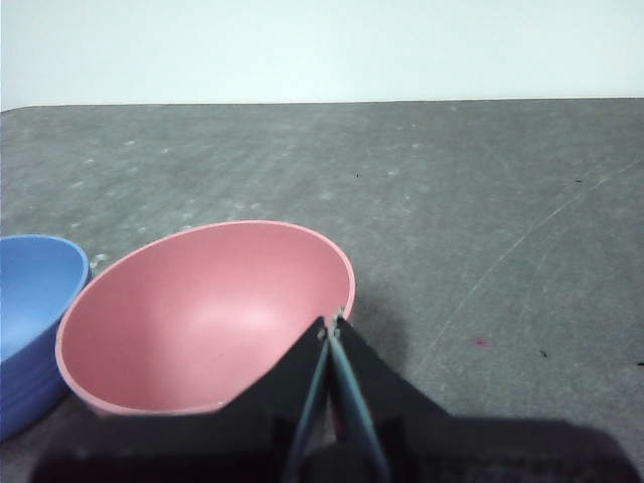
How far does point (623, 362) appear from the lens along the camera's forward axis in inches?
10.50

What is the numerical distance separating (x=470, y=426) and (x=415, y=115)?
664 mm

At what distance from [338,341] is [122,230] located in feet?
1.316

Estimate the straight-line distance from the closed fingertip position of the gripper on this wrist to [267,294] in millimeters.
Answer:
163

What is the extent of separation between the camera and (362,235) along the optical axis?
40.7 centimetres

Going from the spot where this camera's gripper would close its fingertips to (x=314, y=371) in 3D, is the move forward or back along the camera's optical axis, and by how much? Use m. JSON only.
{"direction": "back", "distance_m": 0.038}

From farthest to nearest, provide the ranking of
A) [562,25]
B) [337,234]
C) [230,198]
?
[562,25]
[230,198]
[337,234]

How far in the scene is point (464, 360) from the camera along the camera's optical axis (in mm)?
278

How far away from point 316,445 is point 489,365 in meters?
0.198

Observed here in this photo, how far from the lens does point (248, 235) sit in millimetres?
292

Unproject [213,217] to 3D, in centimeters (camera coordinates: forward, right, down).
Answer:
(46.1, -11.8, -2.3)

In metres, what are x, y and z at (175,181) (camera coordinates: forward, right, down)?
(0.544, -0.185, -0.070)

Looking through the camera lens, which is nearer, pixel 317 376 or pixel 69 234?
pixel 317 376

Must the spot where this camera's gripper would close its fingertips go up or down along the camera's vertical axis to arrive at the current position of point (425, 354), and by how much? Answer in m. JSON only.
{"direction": "down", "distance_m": 0.046}

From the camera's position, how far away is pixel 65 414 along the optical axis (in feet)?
0.899

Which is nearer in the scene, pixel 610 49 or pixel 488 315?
pixel 488 315

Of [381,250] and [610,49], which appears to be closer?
[381,250]

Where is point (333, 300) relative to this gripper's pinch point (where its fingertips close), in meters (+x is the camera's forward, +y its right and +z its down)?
(0.111, 0.002, 0.007)

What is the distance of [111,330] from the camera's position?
0.241m

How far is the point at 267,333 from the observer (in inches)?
11.28

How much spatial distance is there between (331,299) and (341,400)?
5.59 inches

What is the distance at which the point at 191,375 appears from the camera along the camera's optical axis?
0.267 m

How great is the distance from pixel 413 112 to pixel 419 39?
11.0 centimetres

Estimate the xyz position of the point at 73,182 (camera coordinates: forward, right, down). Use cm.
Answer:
(56.6, -31.8, -7.2)

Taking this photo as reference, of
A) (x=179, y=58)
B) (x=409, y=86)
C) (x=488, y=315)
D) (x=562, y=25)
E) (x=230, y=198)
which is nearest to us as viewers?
(x=488, y=315)

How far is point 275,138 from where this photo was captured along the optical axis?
64.3cm

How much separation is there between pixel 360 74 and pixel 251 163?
28.2cm
